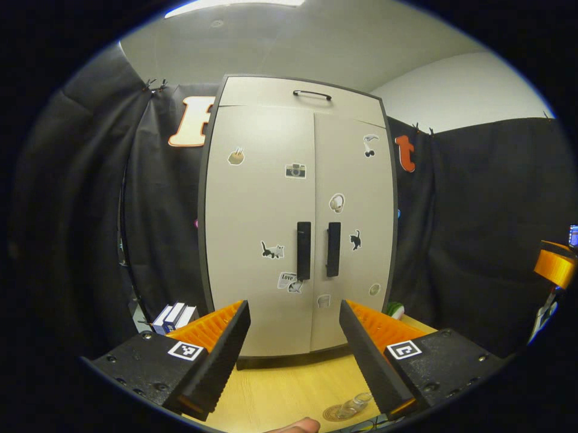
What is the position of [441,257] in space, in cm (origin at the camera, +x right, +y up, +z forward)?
(97.6, -29.4, 93.1)

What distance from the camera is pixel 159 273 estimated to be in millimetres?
626

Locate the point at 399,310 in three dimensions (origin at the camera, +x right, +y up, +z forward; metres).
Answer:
(0.451, -0.440, 0.607)

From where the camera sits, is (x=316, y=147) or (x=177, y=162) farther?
(x=177, y=162)

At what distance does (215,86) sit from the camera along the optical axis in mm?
641

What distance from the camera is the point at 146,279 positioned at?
583 mm

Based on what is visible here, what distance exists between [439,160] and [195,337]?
150.3 centimetres

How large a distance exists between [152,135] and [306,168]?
67.6cm

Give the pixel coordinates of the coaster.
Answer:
(332, 412)

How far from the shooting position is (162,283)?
0.629m

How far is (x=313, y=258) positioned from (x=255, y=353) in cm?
37.5

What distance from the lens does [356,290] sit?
47.7 centimetres

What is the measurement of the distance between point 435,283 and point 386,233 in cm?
92.1

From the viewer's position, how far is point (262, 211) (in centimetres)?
41.8

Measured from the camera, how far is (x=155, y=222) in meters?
0.620

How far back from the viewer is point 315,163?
446 mm

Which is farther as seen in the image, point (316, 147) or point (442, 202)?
point (442, 202)
